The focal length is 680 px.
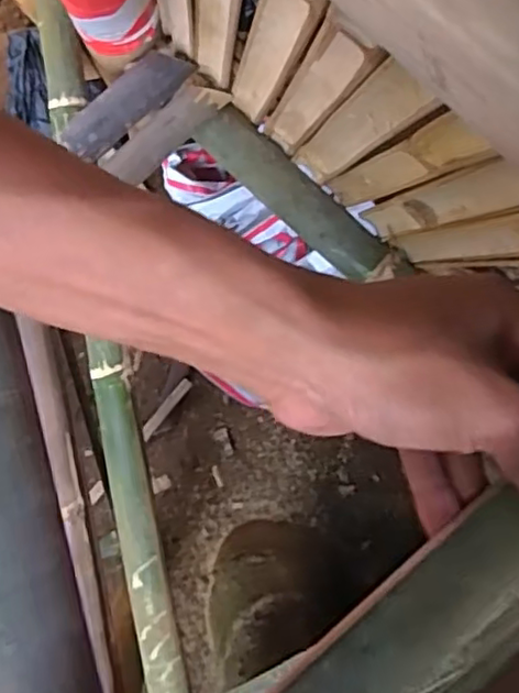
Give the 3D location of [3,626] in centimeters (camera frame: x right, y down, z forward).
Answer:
(-9.1, 9.3, 26.2)

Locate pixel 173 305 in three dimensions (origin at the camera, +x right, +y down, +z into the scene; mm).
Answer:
(-28, -16, 219)

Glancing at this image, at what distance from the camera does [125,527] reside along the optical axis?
2.882 feet

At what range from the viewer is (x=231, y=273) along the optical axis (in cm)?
21.5

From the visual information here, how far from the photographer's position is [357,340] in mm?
219

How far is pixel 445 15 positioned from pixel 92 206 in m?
0.167

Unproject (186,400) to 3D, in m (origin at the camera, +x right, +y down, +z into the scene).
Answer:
(-0.173, 0.100, 1.607)

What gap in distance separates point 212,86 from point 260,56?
0.566 feet

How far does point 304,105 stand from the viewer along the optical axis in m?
0.698

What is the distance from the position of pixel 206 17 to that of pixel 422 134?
298 mm

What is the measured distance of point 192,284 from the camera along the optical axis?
8.44 inches

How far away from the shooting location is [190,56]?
0.829 meters

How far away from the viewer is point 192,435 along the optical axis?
1622 millimetres

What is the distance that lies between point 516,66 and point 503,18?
20 mm

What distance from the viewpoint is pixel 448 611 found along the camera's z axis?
266mm

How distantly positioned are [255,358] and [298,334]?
1.9 cm

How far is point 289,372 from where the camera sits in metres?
0.229
